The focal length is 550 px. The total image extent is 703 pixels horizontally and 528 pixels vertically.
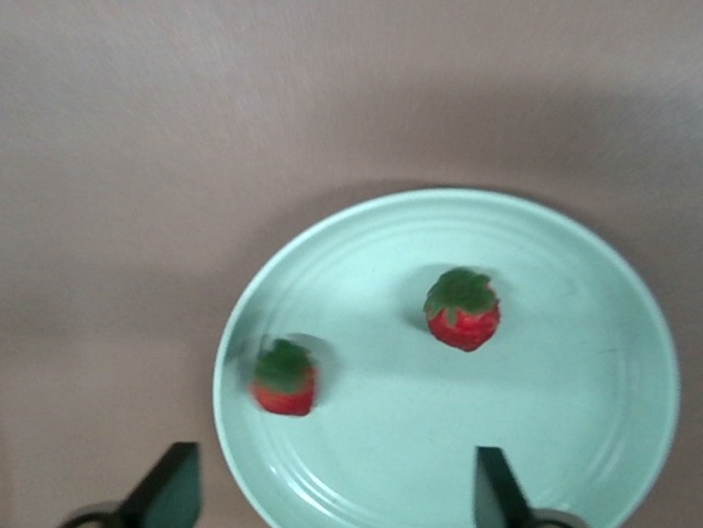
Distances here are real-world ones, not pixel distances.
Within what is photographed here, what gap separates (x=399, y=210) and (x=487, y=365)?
8.4cm

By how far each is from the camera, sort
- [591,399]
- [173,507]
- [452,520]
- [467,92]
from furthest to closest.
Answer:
[452,520]
[591,399]
[467,92]
[173,507]

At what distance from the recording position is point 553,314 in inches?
9.27

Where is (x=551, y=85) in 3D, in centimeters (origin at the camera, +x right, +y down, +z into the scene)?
(8.0, -7.1, 21.7)

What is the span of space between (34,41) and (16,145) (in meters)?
0.045

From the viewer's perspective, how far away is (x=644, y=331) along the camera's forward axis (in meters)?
0.221

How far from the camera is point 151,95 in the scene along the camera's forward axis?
23.3cm

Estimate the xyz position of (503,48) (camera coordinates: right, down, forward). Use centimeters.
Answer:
(6.0, -8.4, 21.5)

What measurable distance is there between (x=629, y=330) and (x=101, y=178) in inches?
9.31

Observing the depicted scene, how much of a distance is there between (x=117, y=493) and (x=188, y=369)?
0.089 metres

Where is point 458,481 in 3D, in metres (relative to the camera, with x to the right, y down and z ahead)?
(0.052, 0.107, 0.265)

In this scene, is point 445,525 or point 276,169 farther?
point 445,525

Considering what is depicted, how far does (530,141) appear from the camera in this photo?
224 mm

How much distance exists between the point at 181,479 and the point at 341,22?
174 mm

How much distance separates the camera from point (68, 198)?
0.819 feet

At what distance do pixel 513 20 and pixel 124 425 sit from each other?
0.261m

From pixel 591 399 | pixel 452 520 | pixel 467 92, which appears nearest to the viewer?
pixel 467 92

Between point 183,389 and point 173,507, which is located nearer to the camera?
point 173,507

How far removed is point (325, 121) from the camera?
0.229m

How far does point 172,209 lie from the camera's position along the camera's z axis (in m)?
0.246

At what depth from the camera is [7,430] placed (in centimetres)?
29.0

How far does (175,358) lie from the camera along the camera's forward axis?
268 millimetres

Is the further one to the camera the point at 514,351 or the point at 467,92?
the point at 514,351
